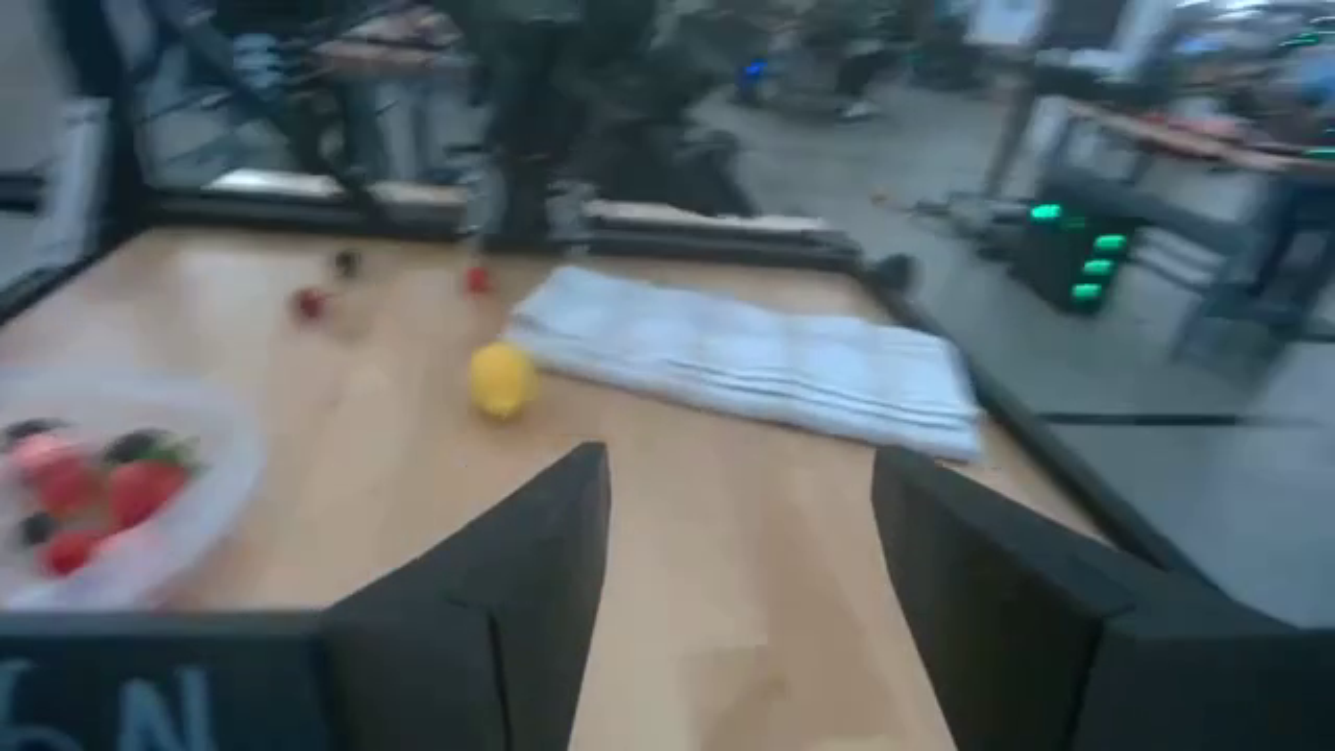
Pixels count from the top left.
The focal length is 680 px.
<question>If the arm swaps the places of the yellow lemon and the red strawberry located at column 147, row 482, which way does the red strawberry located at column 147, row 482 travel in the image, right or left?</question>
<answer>Right.</answer>
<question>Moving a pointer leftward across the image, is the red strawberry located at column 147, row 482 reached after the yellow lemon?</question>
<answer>Yes.</answer>
